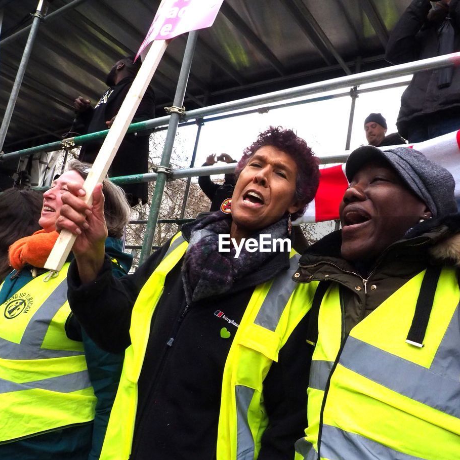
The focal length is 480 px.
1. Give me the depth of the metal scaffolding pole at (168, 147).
Maybe 2.27 m.
